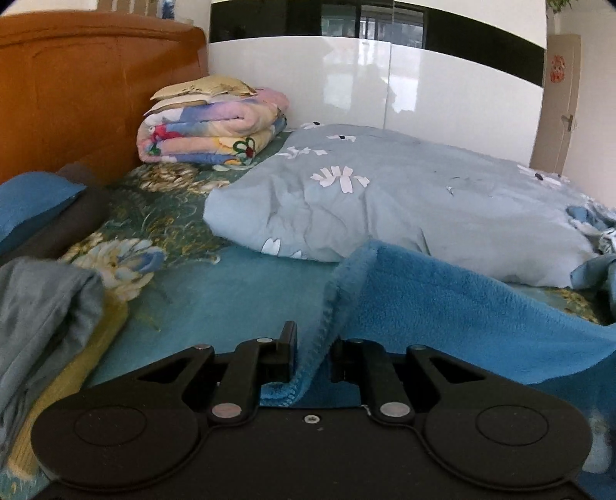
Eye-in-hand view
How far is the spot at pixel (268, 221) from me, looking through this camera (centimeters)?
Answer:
41.8
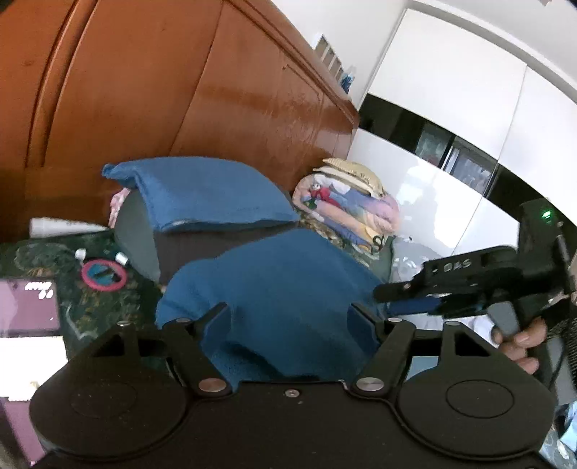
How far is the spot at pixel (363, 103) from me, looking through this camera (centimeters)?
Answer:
176.9
